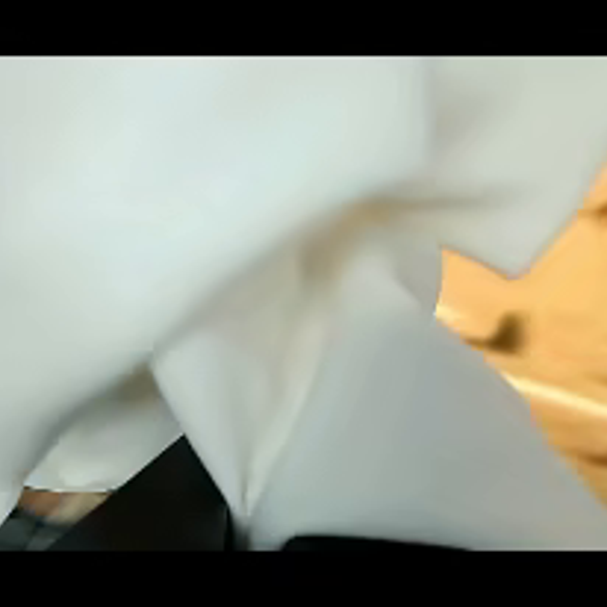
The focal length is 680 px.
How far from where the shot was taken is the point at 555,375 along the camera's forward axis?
0.212 meters

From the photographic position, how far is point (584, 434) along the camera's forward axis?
21.3 centimetres

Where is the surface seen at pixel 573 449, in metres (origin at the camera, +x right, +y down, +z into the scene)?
(0.084, 0.046, 0.215)

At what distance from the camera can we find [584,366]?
0.209 metres

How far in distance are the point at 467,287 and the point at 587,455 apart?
0.064 metres

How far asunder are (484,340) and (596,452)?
0.156ft

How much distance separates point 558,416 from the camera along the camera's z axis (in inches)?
8.45

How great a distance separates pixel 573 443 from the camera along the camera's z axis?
215 mm

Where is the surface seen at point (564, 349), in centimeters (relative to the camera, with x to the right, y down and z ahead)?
(7.9, 1.4, 21.0)

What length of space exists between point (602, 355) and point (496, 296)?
1.36 inches

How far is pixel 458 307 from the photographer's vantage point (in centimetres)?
21.8

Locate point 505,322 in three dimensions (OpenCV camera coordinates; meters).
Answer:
(0.062, 0.006, 0.214)

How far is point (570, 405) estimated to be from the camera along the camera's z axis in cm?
21.3

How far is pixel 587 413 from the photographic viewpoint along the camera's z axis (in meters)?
0.212

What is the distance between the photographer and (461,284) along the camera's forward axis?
8.47 inches
